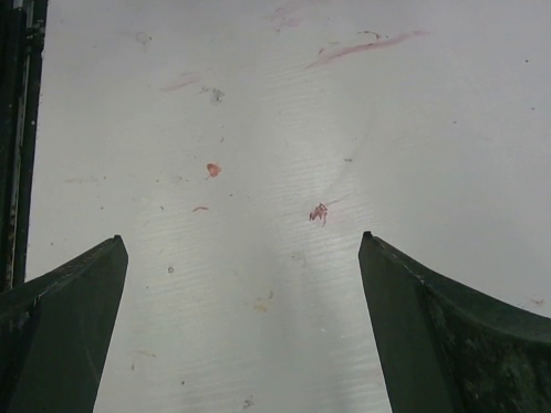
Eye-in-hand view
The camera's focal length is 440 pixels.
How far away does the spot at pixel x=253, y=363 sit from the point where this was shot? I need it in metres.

It's 0.290 m away.

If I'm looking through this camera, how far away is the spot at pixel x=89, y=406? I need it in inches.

It's about 4.6 in away.

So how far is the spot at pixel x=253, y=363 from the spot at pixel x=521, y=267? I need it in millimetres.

roughly 190 mm

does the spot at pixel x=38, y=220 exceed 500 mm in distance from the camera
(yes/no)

No.

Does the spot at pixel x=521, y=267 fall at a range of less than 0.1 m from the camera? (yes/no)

No.

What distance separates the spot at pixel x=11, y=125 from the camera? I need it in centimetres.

The depth is 39.2 cm.

